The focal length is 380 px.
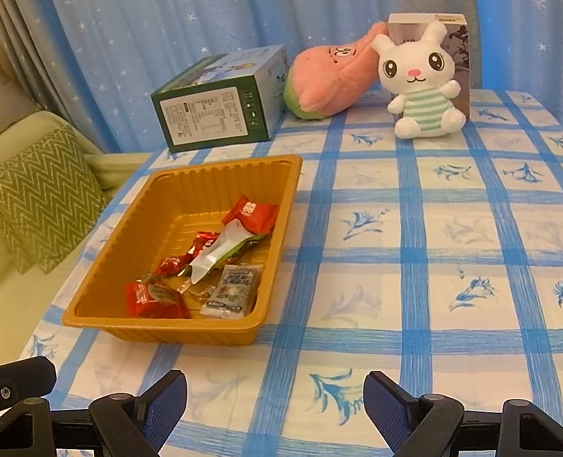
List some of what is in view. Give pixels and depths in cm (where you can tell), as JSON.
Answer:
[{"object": "white-and-green pouch", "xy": [219, 249], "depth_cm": 44.2}, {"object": "grey sachet", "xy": [232, 291], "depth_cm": 37.7}, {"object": "orange plastic tray", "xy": [109, 317]}, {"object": "white rabbit plush", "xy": [423, 80], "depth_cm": 54.7}, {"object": "pink plush", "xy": [331, 72], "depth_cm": 66.0}, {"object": "green carton", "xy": [219, 104], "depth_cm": 66.2}]

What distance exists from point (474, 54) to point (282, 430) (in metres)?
0.841

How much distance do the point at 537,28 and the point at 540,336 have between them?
71.9 centimetres

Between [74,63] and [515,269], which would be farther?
[74,63]

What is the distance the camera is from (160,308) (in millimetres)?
377

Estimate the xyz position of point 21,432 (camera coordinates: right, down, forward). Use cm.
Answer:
(-5.7, 4.2, 6.2)

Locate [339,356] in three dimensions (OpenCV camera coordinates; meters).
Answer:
(0.052, 0.112, 0.330)

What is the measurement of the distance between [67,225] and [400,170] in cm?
110.6

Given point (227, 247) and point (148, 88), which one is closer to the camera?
point (227, 247)

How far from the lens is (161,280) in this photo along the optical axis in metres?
0.454

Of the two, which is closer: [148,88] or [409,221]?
[409,221]

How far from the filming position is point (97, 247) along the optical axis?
1.761 feet

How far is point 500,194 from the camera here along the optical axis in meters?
0.455

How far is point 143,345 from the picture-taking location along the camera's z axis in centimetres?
38.1

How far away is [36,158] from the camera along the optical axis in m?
1.113

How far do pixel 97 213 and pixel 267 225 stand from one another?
3.395ft

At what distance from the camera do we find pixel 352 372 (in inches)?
12.38

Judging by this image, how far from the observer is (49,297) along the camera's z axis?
3.358ft
